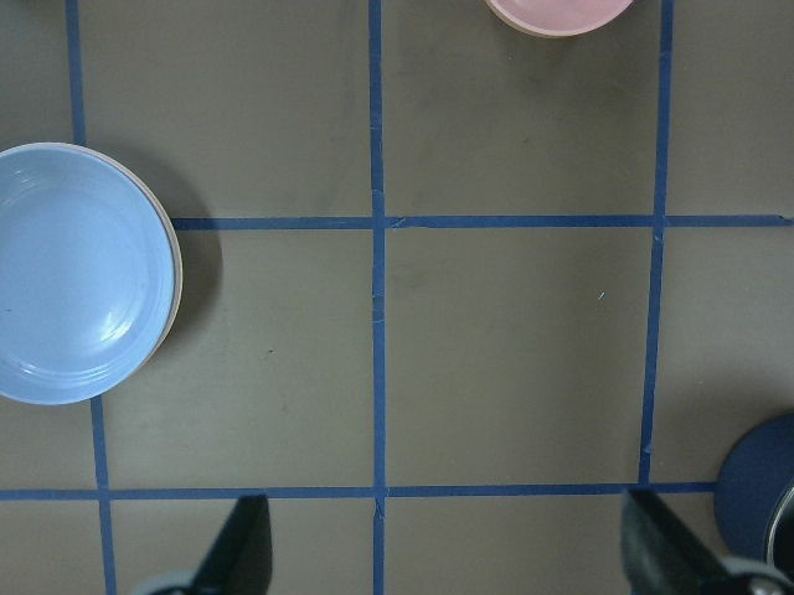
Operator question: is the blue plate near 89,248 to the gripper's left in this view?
yes

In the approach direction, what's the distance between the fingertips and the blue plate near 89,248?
Around 32.8 cm to go.

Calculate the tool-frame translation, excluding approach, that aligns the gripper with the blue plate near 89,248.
Go 27.3 cm to the left and 6.9 cm up.

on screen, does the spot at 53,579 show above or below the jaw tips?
The spot at 53,579 appears below the jaw tips in the camera image.

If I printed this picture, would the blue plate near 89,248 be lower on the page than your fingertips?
No.

